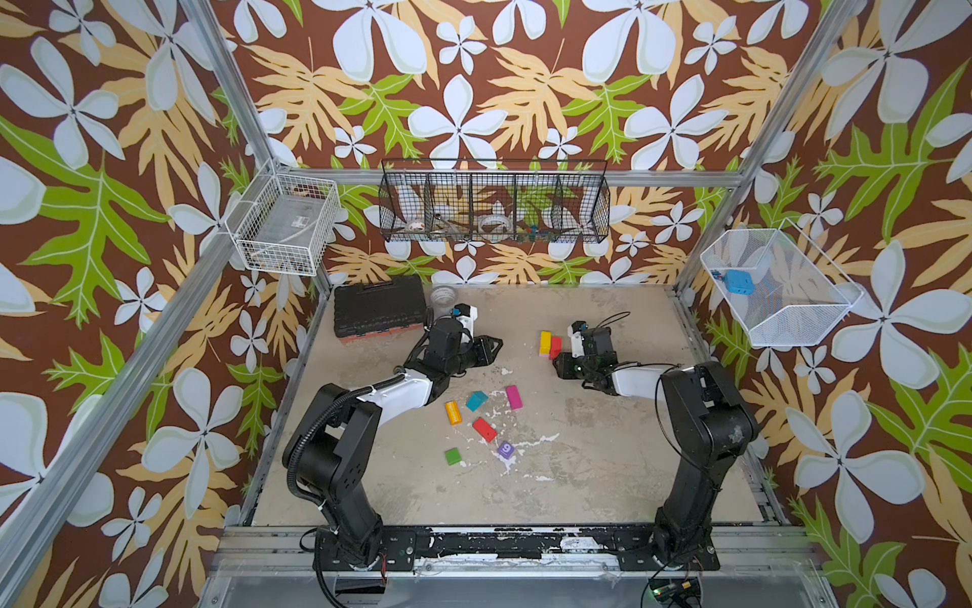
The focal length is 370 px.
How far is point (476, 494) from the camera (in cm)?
83.0
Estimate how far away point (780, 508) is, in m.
0.852
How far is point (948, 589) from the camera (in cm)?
53.0
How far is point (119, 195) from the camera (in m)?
0.547
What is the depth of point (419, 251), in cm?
115.7
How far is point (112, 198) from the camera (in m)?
0.538
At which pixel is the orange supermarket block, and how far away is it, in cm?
(455, 416), 92.8 cm
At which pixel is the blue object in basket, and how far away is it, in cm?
(740, 281), 87.6 cm
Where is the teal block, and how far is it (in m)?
(477, 398), 0.952 m
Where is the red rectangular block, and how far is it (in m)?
(479, 425), 0.931 m
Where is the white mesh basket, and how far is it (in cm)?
(799, 296), 78.8 cm
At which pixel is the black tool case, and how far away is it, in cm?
(373, 307), 112.0 cm
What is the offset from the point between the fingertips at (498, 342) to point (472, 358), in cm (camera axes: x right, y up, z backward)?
-6.1, -3.1, 10.0
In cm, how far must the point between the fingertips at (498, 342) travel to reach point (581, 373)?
21.4
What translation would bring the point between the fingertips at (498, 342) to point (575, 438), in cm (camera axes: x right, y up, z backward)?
18.9, -23.5, 0.2
